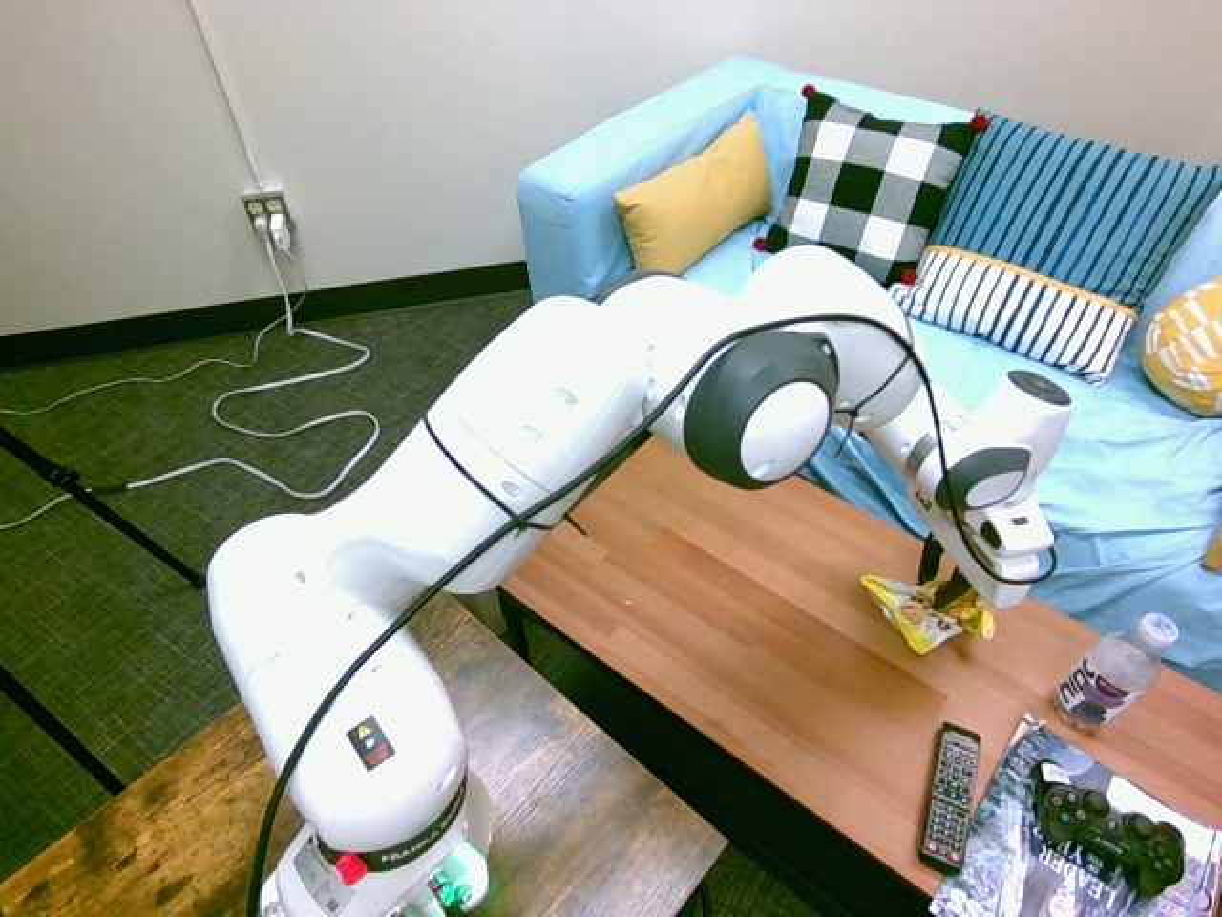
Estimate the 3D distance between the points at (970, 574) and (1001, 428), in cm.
22.1
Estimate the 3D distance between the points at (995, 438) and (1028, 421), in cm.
4.1
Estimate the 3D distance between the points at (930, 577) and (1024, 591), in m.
0.163
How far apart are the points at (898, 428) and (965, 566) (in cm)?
22.5
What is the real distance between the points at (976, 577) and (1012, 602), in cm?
4.6
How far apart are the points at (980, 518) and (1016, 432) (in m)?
0.126
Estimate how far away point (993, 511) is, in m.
0.824
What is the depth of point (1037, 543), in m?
0.807
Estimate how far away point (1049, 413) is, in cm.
74.6
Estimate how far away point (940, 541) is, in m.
0.949
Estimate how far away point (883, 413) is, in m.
0.591
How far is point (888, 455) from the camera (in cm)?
81.1
